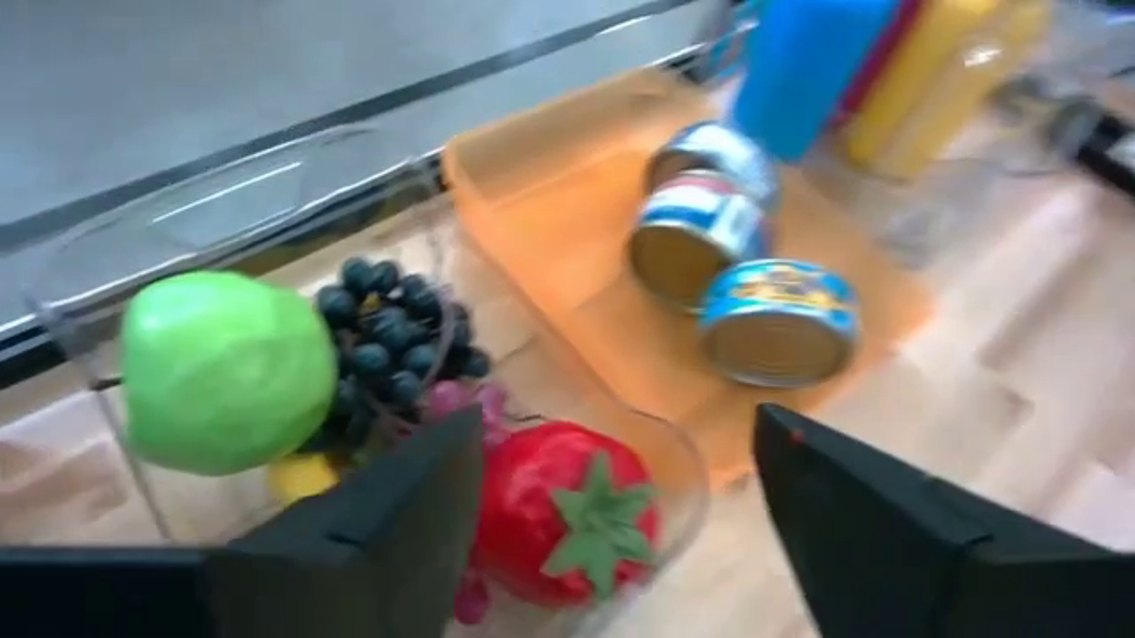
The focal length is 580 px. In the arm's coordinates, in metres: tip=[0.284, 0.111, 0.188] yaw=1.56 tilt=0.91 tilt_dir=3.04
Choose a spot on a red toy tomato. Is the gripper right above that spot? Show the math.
Red toy tomato: at (570, 507)
Where the gripper would land: (573, 529)
Gap right in the picture ~ -0.001 m
Gap up in the picture ~ 0.007 m
Picture right, in the arm's axes = (cos(yaw), sin(yaw)) = (cos(1.56), sin(1.56)) = (0.011, 1.000)
Picture up, in the arm's axes = (-sin(yaw), cos(yaw)) = (-1.000, 0.011)
Move = gap right * picture right + gap up * picture up = -0.001 * (0.011, 1.000) + 0.007 * (-1.000, 0.011) = (-0.007, -0.001) m
Goal = tip + move = (0.284, 0.111) + (-0.007, -0.001) = (0.277, 0.110) m
Length of the move = sqrt((-0.007)**2 + (-0.001)**2) = 0.007 m
Lined up (within 0.02 m)? 0.007 < 0.02, so yes
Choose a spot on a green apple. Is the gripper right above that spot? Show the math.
Green apple: at (226, 337)
Where the gripper would land: (573, 529)
Gap right in the picture ~ -0.125 m
Gap up in the picture ~ 0.062 m
Picture right, in the arm's axes = (cos(yaw), sin(yaw)) = (cos(1.56), sin(1.56)) = (0.011, 1.000)
Picture up, in the arm's axes = (-sin(yaw), cos(yaw)) = (-1.000, 0.011)
Move = gap right * picture right + gap up * picture up = -0.125 * (0.011, 1.000) + 0.062 * (-1.000, 0.011) = (-0.063, -0.124) m
Goal = tip + move = (0.284, 0.111) + (-0.063, -0.124) = (0.221, -0.013) m
Length of the move = sqrt((-0.063)**2 + (-0.124)**2) = 0.139 m
Lined up (within 0.02 m)? 0.139 >= 0.02, so no
